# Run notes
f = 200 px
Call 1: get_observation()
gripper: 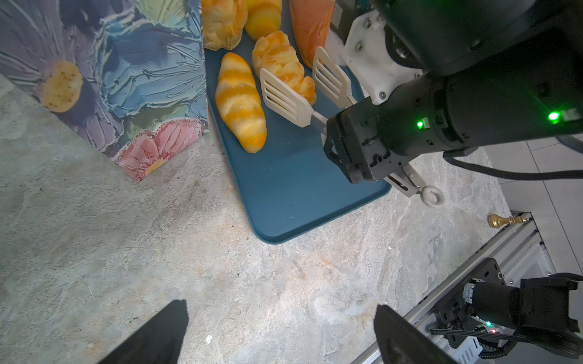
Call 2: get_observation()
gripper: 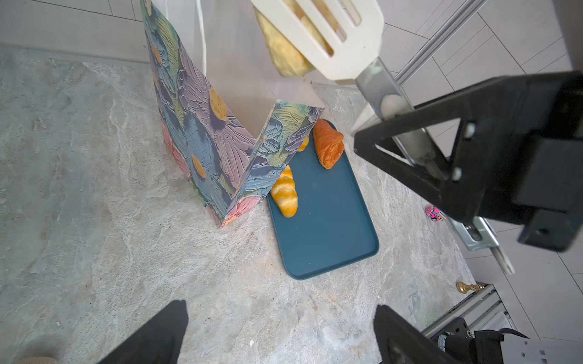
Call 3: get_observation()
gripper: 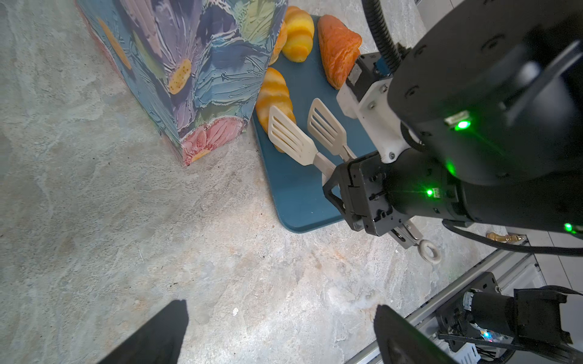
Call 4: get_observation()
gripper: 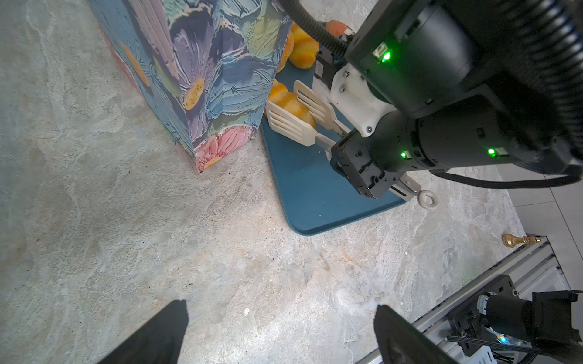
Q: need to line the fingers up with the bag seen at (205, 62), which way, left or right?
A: left
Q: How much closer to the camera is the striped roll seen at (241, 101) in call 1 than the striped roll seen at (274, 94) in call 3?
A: 0.050 m
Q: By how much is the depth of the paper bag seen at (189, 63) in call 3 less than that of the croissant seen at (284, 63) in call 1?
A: 0.138 m
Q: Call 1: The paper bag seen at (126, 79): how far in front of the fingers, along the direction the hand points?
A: approximately 0.099 m
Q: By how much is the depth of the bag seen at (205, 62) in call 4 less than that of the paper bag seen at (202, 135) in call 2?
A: 0.098 m
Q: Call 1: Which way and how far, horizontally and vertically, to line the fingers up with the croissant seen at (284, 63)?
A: right 0.007 m, up 0.112 m
